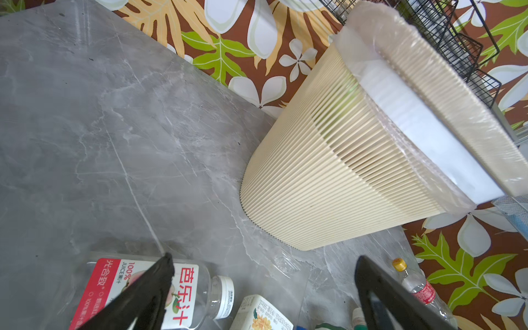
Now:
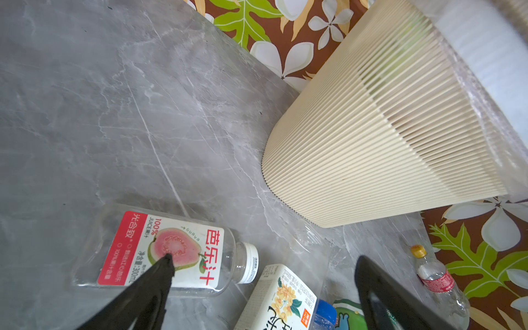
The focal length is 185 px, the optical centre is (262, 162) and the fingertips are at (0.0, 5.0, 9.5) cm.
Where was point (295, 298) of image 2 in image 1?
[271, 328]
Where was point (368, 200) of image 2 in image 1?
[337, 223]
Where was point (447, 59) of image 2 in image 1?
[372, 109]
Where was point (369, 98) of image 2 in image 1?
[320, 137]
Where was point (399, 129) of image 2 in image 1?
[347, 163]
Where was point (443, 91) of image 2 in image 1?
[375, 133]
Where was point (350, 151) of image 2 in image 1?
[312, 181]
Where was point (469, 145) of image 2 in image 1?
[405, 174]
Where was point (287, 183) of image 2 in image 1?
[264, 210]
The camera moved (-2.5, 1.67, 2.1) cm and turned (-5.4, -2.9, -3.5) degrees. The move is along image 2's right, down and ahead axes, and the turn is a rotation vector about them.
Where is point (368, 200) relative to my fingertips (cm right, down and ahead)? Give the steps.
Match in image 1: (337, 223)
Lens distortion: small
Corrected for the turn = (337, 223) rotated by (5.4, 2.9, 3.5) degrees = (343, 210)
Parallax in x = 343 - 368 = -25 px
Pixels from centre = 343 - 262 = 81 px
Depth = (focal length × move right - pixels from centre × move ahead) / parallax = (185 × (-2.5) - 81 × 2.1) / (-25) = (-462.5 - 170.1) / (-25) = -632.6 / (-25) = 25.3 cm
Right of the camera ≈ 14.5 cm
Down from the camera ≈ 4.9 cm
From the fingertips = (right, down, depth) - fingertips = (14.5, 4.9, 25.3) - (0.0, 5.0, 9.5) = (14.5, -0.1, 15.8) cm
Between the fingers? no
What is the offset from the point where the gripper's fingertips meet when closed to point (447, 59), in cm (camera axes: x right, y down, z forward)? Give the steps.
Match in image 1: (372, 109)
Lens distortion: small
Corrected for the turn = (372, 109) rotated by (5.4, 2.9, 3.5) degrees = (393, 95)
Parallax in x = 393 - 447 = -54 px
Pixels from centre = 393 - 262 = 131 px
Depth = (focal length × move right - pixels from centre × move ahead) / parallax = (185 × (-2.5) - 131 × 2.1) / (-54) = (-462.5 - 275.1) / (-54) = -737.6 / (-54) = 13.7 cm
Right of the camera ≈ 13.7 cm
Down from the camera ≈ -7.3 cm
From the fingertips = (right, down, depth) - fingertips = (13.7, -7.3, 13.7) - (0.0, 5.0, 9.5) = (13.7, -12.3, 4.2) cm
Between the fingers? no
